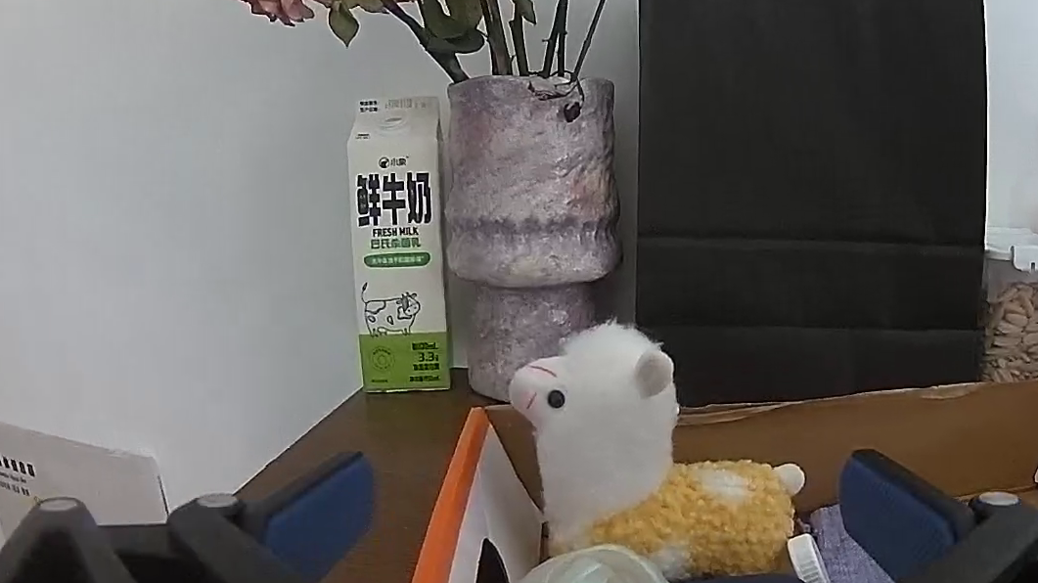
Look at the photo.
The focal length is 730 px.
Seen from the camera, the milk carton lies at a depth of 53.5 centimetres.
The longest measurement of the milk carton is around 23.1 centimetres.
